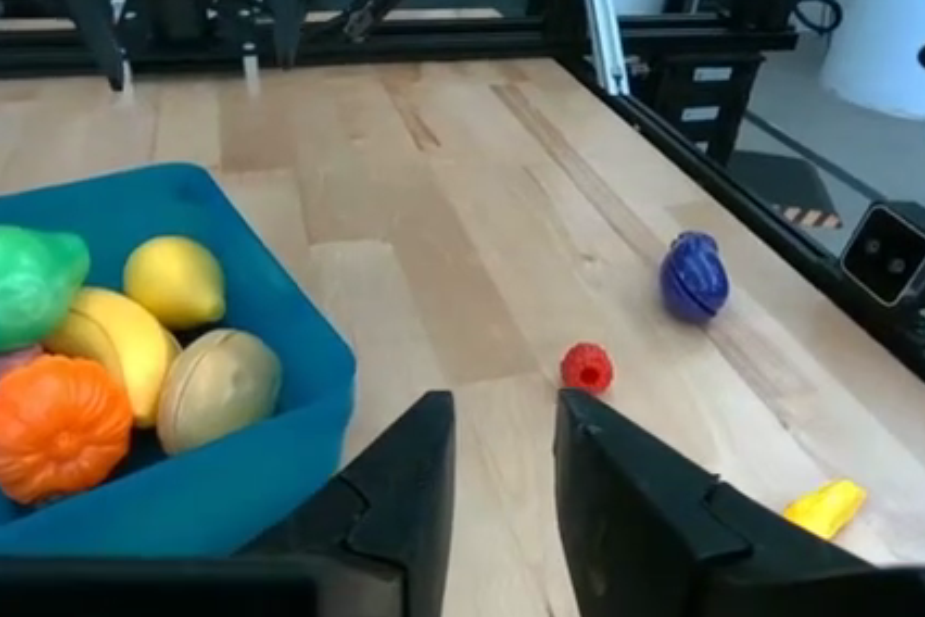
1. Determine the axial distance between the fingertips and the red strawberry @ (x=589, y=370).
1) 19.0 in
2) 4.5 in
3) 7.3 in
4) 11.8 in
3)
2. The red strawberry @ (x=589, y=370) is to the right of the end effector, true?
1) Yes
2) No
1)
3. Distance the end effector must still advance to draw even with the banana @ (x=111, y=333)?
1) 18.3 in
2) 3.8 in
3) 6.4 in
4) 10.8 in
3)
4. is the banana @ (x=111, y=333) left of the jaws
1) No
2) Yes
2)
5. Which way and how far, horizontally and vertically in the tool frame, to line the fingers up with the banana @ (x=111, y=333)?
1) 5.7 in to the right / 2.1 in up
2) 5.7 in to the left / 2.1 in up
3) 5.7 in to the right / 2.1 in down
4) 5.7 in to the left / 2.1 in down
4)
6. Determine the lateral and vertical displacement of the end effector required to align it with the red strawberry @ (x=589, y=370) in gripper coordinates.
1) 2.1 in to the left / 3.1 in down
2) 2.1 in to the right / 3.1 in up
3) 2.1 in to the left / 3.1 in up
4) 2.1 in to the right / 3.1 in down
4)
